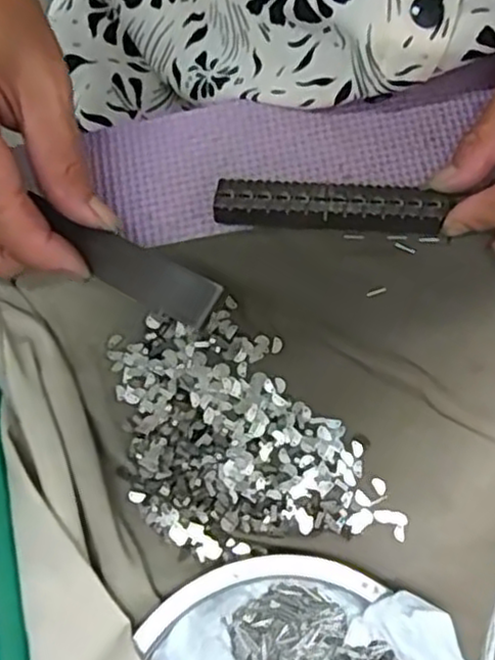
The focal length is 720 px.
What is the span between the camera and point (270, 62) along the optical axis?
328mm

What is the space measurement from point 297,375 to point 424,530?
0.08m

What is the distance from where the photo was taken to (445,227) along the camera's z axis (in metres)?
0.29

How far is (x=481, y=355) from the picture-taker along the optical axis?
28.7 cm

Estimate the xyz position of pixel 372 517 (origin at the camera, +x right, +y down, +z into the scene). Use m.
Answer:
(0.049, 0.072, 0.277)

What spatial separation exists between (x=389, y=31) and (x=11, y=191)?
15.0cm

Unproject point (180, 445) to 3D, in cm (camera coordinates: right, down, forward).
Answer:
(-2.5, 4.5, 28.7)

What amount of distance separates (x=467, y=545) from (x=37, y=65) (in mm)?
242

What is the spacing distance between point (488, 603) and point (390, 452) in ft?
0.22

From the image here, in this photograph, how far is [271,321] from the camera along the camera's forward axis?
300 millimetres

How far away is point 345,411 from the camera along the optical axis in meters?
0.29

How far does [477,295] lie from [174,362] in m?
0.13

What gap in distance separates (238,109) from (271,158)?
0.03m

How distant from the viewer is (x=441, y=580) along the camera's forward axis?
0.27 meters

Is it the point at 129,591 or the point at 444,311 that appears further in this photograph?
the point at 444,311

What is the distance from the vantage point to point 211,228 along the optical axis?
316mm

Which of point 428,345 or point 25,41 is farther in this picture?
point 428,345

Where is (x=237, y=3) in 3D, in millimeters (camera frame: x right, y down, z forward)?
(-3, -150, 326)

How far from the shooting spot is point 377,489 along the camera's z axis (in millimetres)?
279

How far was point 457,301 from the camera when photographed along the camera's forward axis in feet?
0.96
